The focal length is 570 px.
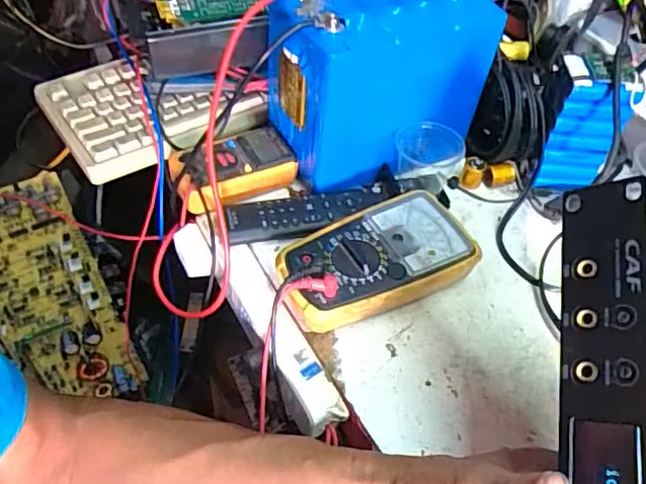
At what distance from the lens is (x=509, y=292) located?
510 mm

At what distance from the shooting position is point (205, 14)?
561mm

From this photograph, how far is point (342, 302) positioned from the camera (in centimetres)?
44.4

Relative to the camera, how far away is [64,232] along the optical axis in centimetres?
67.6

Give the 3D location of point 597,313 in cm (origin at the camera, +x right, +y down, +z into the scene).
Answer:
(13.9, 3.6, 29.0)

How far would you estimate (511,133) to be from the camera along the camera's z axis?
56.7cm

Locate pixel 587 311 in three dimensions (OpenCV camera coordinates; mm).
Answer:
(136, 36, 294)

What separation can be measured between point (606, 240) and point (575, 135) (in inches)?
11.13

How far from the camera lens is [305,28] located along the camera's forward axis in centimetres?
45.4

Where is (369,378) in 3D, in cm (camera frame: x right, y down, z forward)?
(3.6, 10.6, 44.5)

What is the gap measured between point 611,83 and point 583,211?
0.252 meters

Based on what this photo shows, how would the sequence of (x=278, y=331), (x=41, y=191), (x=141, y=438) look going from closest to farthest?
1. (x=141, y=438)
2. (x=278, y=331)
3. (x=41, y=191)

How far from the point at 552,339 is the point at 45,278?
1.862ft

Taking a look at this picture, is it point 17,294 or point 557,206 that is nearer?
point 557,206

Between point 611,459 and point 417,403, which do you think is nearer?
point 611,459

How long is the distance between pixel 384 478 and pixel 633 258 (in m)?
0.193

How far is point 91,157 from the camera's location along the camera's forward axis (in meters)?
0.543

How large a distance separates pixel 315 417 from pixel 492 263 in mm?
219

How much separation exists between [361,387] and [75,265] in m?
0.427

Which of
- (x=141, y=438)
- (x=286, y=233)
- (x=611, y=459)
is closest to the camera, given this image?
(x=611, y=459)

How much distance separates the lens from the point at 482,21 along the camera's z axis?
0.501m

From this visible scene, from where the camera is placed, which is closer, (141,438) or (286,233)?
(141,438)

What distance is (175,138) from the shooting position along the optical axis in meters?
0.574
